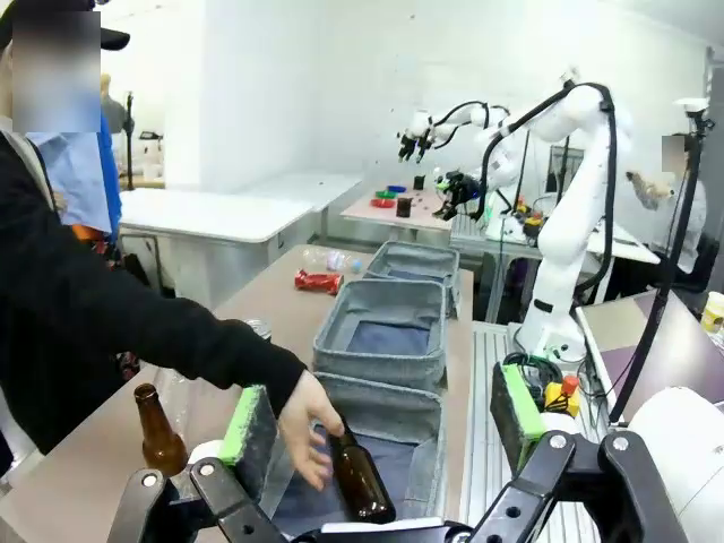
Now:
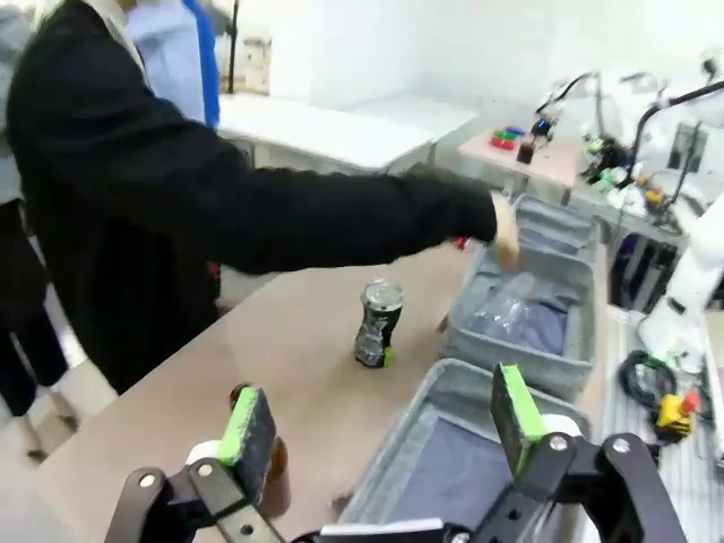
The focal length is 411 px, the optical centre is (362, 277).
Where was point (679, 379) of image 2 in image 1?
[562, 369]
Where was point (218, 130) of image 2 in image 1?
[120, 225]
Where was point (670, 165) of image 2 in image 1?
[548, 189]
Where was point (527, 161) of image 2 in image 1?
[406, 215]
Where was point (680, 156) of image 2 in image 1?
[556, 178]
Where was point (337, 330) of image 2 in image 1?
hidden
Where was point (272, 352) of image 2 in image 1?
[178, 393]
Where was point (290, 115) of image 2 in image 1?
[184, 203]
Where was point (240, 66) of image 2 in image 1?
[137, 161]
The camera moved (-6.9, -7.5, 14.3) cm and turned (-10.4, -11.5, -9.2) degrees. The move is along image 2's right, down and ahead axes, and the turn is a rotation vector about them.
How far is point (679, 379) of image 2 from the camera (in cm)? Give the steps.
In image 1: (562, 369)
Lens distortion: too large to triangulate
Depth by eye ≈ 75.2 cm
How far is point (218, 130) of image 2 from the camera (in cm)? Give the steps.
In image 1: (120, 225)
Lens distortion: too large to triangulate
Depth by eye ≈ 146.1 cm
